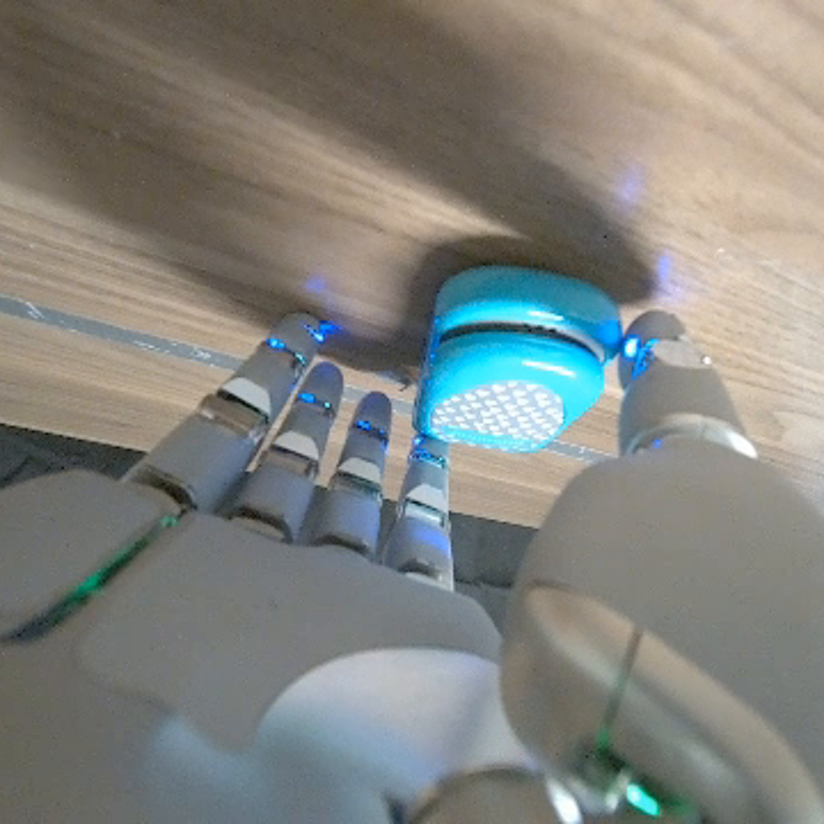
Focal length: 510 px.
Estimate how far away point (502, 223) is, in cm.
12.2
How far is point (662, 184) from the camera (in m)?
0.107
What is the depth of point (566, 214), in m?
0.118
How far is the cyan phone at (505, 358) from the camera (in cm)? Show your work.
True span: about 4.2 cm
Edges: (428, 344), (602, 376)
Span in the image = sqrt((602 - 428)^2 + (376 - 344)^2) = 177 px
Depth = focal length * true span / span in the image = 510 * 4.2 / 177 = 12.1 cm
